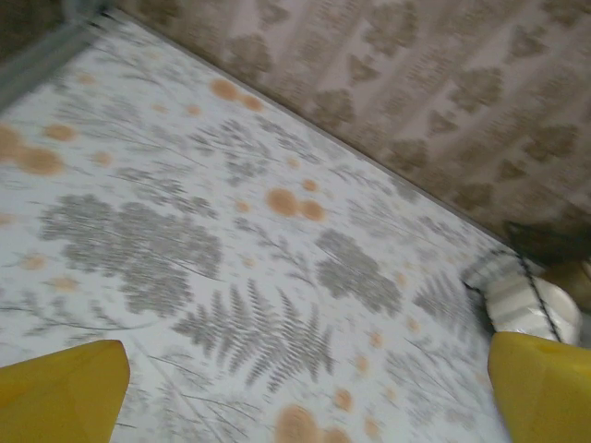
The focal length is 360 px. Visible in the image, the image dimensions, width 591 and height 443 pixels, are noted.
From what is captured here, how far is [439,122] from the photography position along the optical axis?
521mm

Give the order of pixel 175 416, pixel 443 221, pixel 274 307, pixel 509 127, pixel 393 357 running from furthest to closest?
1. pixel 443 221
2. pixel 509 127
3. pixel 393 357
4. pixel 274 307
5. pixel 175 416

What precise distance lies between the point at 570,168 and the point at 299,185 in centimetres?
41.0

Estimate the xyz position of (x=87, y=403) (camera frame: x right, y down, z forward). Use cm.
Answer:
(-4.7, 4.0, 7.9)

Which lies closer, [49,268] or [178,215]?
[49,268]

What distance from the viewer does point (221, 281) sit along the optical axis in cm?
34.4

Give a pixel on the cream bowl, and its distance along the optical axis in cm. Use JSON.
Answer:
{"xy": [522, 305], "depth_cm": 44.8}

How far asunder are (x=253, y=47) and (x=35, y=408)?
0.516m

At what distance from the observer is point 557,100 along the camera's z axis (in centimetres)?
46.2

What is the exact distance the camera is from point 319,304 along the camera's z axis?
382mm

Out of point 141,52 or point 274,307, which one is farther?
point 141,52

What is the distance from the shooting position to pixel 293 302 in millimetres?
369

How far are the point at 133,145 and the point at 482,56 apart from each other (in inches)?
16.77

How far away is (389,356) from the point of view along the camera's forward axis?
1.283 feet

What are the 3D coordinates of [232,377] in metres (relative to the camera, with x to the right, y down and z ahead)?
(-0.057, 0.133, 0.305)

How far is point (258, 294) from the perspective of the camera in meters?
0.355

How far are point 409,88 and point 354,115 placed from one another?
89 millimetres

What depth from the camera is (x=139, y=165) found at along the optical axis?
365 mm
